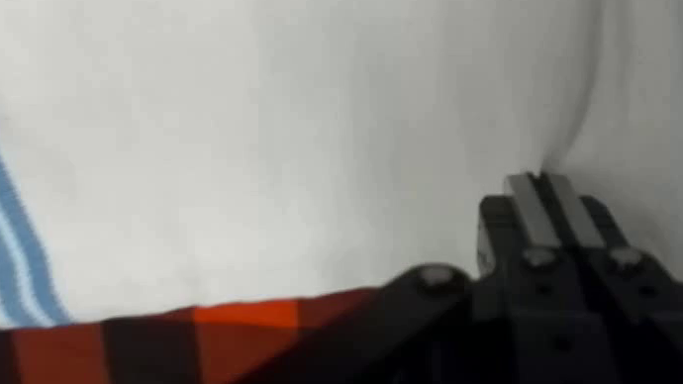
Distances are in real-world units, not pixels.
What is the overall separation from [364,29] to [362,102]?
0.024m

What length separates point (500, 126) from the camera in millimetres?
224

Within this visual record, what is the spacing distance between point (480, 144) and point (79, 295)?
0.546 ft

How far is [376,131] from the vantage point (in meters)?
0.237

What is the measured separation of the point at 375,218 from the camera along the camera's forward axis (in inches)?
9.74

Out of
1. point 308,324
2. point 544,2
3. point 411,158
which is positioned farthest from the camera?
point 308,324

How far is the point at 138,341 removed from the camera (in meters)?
0.297

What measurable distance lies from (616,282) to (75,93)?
0.207 metres

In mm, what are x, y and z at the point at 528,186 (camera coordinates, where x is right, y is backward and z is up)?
(42, -160, 1)

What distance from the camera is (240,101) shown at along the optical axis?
248 mm

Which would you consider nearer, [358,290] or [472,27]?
[472,27]

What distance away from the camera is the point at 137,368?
0.990 ft

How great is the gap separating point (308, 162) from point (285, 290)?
0.050 meters

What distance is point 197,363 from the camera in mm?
292

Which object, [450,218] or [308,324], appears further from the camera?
[308,324]

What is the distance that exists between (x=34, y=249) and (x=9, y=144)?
42 millimetres

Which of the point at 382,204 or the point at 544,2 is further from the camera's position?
the point at 382,204

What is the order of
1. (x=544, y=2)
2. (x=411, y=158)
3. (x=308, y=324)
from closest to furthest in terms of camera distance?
(x=544, y=2)
(x=411, y=158)
(x=308, y=324)

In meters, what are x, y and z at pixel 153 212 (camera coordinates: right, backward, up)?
(-0.068, -0.271, -0.007)

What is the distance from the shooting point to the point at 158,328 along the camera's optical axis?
29.2 centimetres

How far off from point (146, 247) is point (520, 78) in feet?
0.492

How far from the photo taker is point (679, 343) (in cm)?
9.7

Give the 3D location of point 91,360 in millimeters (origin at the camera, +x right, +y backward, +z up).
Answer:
(-100, -308, -68)
